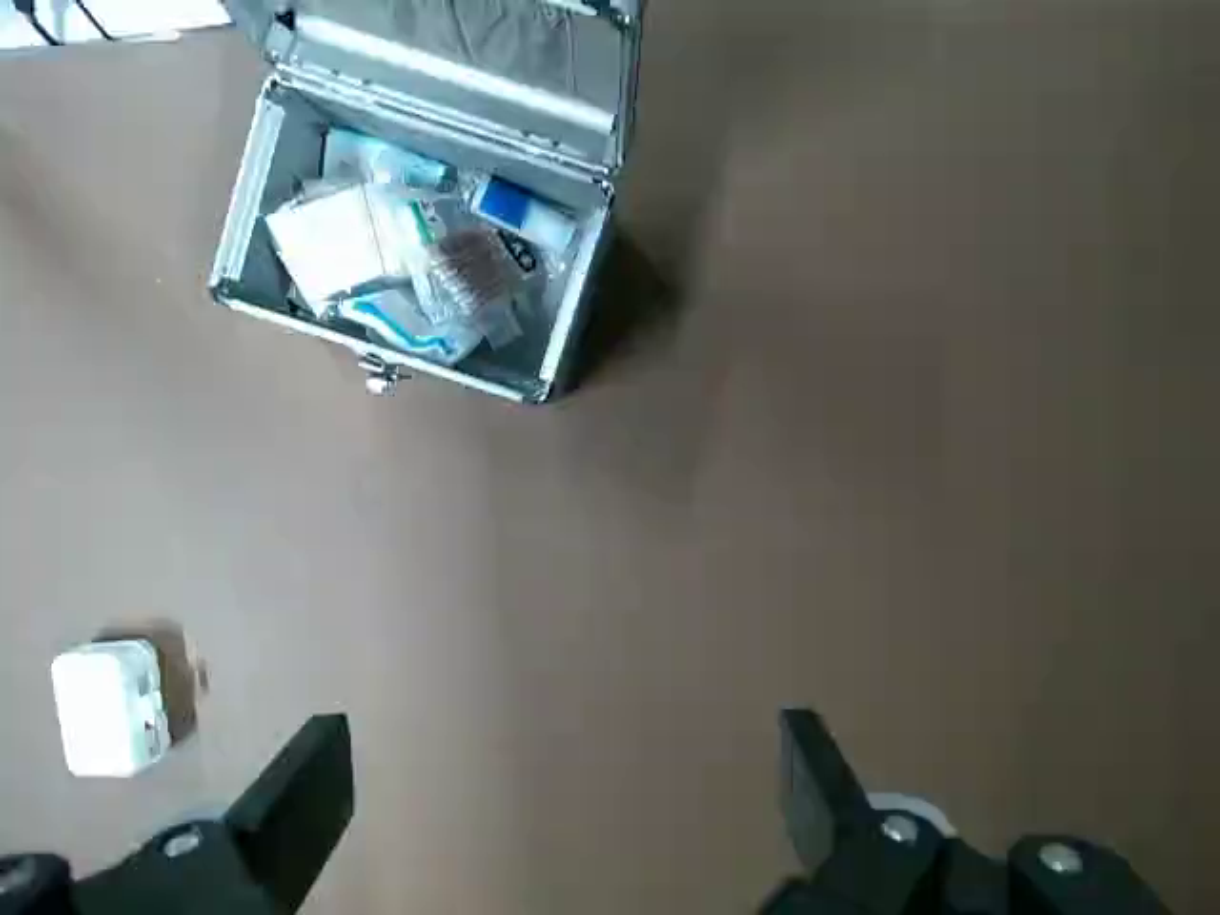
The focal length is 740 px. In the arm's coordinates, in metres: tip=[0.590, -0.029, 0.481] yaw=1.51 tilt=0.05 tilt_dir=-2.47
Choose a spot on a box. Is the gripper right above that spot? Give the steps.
Box: at (515, 90)
Where the gripper would land: (624, 481)
Offset right in the picture: about -0.067 m
Offset up in the picture: about 0.270 m
Picture right, in the arm's axes = (cos(yaw), sin(yaw)) = (cos(1.51), sin(1.51)) = (0.061, 0.998)
Picture up, in the arm's axes = (-sin(yaw), cos(yaw)) = (-0.998, 0.061)
Move = offset right * picture right + offset up * picture up = -0.067 * (0.061, 0.998) + 0.270 * (-0.998, 0.061) = (-0.274, -0.050) m
Goal = tip + move = (0.590, -0.029) + (-0.274, -0.050) = (0.316, -0.079) m
Length of the move = sqrt((-0.274)^2 + (-0.050)^2) = 0.279 m
Lined up (within 0.02 m)? 0.279 >= 0.02, so no
